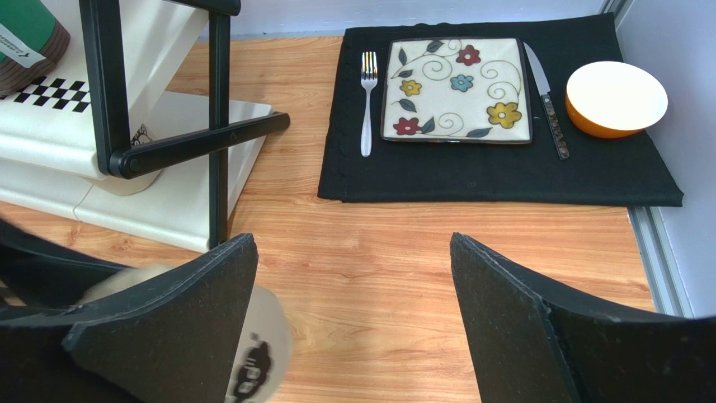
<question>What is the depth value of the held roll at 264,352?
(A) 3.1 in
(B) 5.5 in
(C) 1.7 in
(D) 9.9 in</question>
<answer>(D) 9.9 in</answer>
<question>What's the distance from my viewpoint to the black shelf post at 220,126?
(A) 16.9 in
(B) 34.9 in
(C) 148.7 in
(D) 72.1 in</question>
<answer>(A) 16.9 in</answer>
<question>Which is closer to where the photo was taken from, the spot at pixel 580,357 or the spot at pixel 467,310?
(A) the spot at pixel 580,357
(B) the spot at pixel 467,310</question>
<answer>(A) the spot at pixel 580,357</answer>
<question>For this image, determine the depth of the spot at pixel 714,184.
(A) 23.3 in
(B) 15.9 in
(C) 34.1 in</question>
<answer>(B) 15.9 in</answer>
